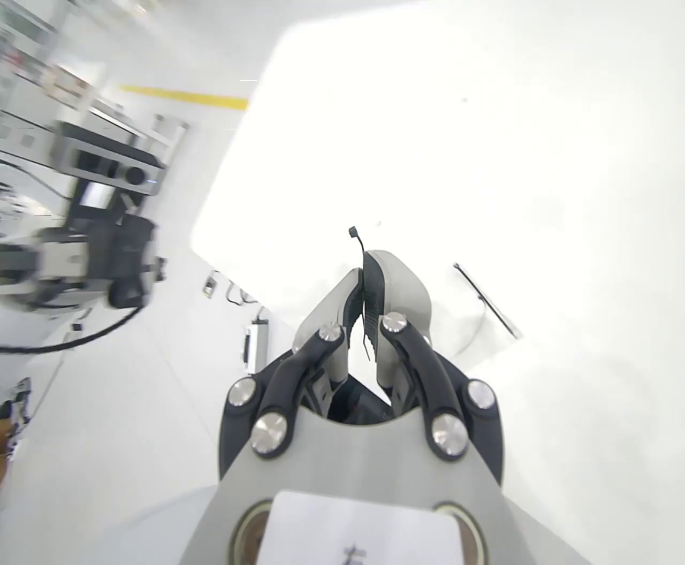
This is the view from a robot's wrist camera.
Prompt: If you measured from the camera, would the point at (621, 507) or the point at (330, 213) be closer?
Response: point at (621, 507)

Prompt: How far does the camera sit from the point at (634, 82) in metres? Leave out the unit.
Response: 0.246

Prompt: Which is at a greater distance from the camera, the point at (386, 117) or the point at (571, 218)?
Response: point at (386, 117)

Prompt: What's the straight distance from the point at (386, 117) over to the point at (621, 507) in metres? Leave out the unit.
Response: 0.516

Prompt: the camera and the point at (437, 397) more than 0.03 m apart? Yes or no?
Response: yes

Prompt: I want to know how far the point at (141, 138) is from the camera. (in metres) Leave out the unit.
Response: 2.556

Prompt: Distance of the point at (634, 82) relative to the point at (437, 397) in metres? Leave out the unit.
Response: 0.391

